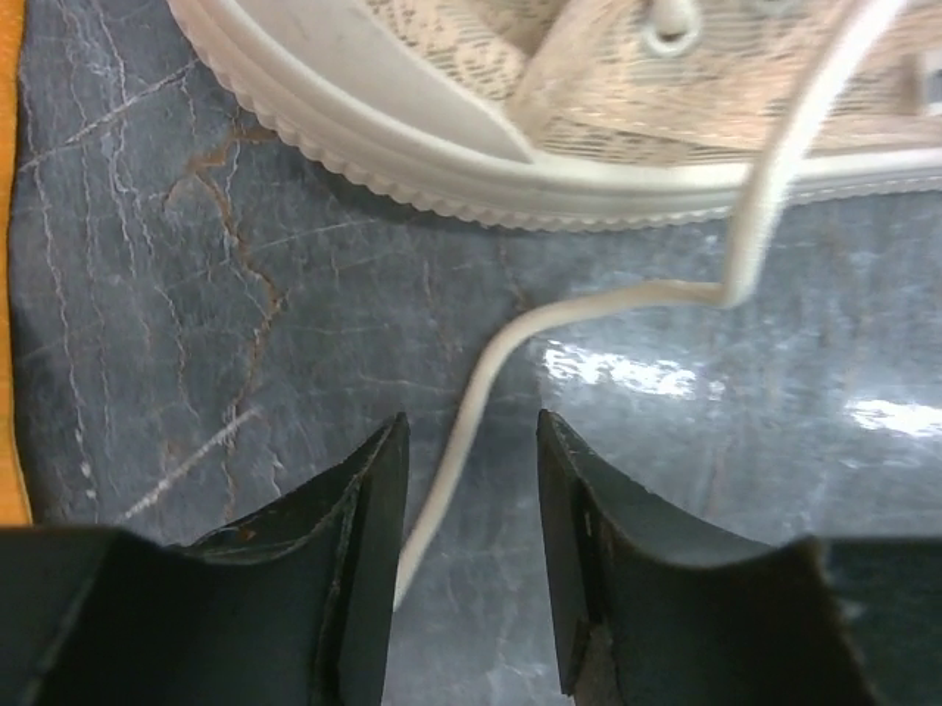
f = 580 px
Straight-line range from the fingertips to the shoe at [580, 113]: 8.2 cm.
